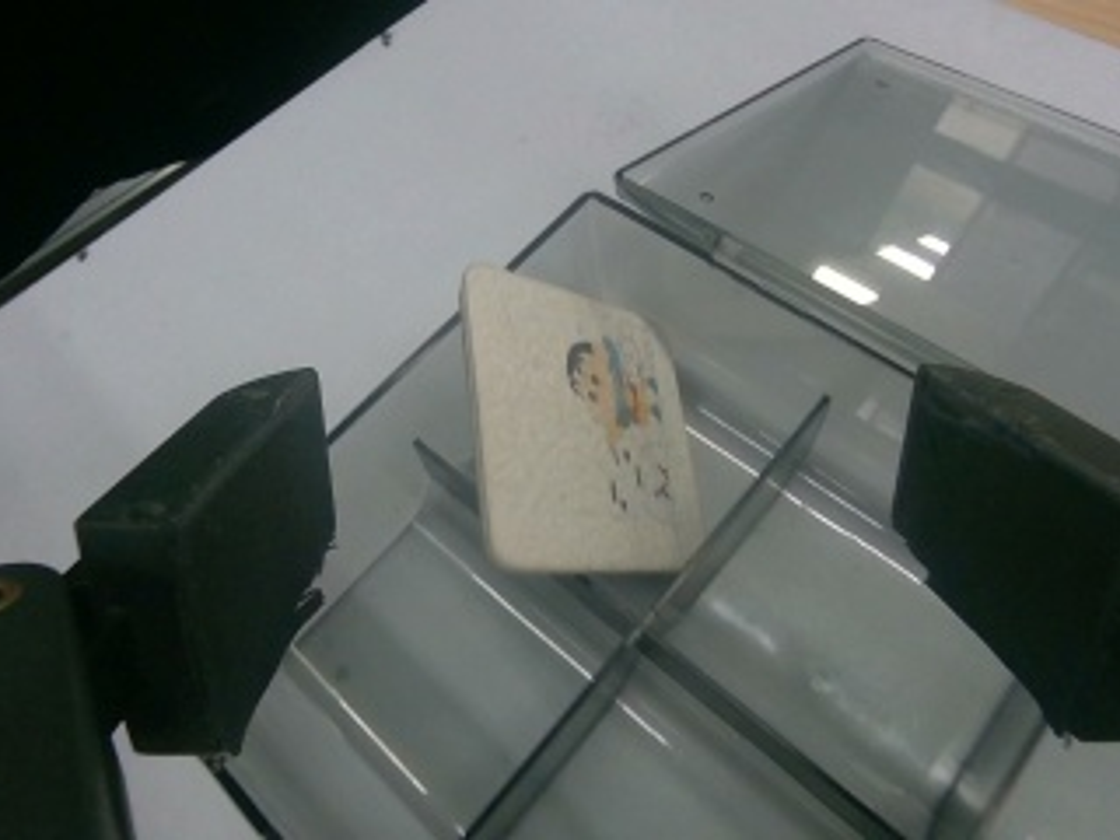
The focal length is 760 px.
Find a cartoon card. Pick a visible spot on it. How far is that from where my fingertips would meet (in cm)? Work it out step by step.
Where the fingertips would meet: pixel (618, 463), depth ≈ 11.2 cm
Cartoon card: pixel (589, 495), depth ≈ 13.8 cm
Ahead = object depth - fingertip depth = 13.8 - 11.2 = 2.6 cm
Right of the fingertips ≈ -0.3 cm
Down from the fingertips ≈ 0.7 cm
Straight-line distance = √(ahead² + right² + down²) = √(2.6² + (-0.3)² + 0.7²) = 2.7 cm
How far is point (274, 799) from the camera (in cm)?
15.1
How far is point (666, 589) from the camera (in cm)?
14.4
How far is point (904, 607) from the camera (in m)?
0.152
